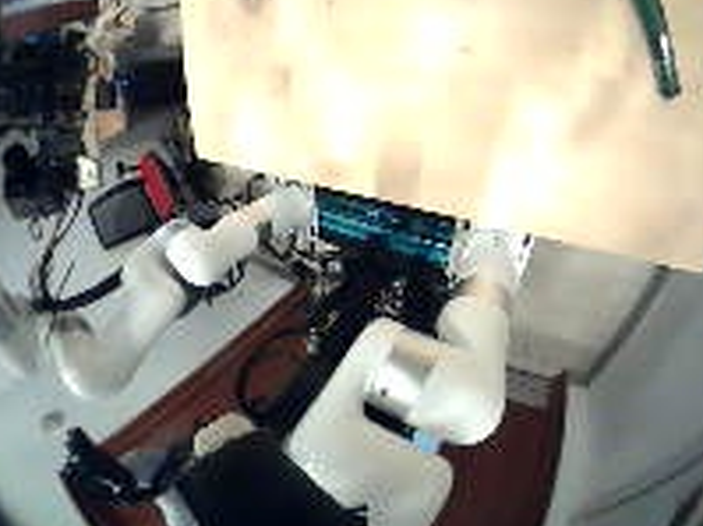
more distant: the spot at (478, 337) or the spot at (340, 111): spot at (340, 111)
spatial distance the spot at (478, 337) to the spot at (340, 111) (millimeters): 387
the spot at (386, 213) depth (from camera) (millimeters): 522
the spot at (574, 351) depth from viewpoint (millimeters): 1169
